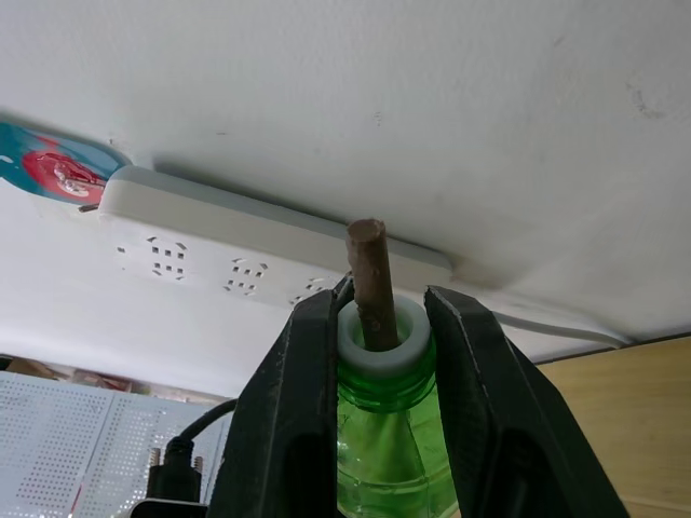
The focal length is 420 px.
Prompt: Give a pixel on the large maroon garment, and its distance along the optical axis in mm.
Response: not in the image

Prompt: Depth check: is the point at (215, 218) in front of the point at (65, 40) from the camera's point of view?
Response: no

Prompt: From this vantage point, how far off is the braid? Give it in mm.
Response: not in this picture

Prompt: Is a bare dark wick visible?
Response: yes

